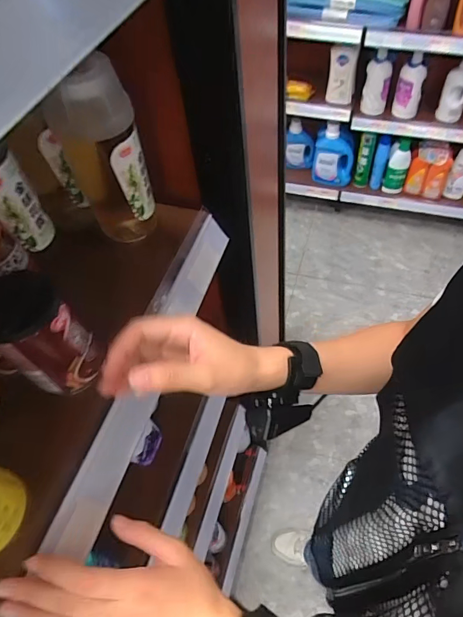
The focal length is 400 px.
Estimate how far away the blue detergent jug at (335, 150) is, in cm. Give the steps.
Opposite edges: (338, 123), (330, 186)
True size ~ 26.9 cm
Size in pixels = sqrt((338 - 330)**2 + (186 - 123)**2) = 64 px
Distance = focal length * true size / size in pixels = 400 * 26.9 / 64 = 168.1 cm
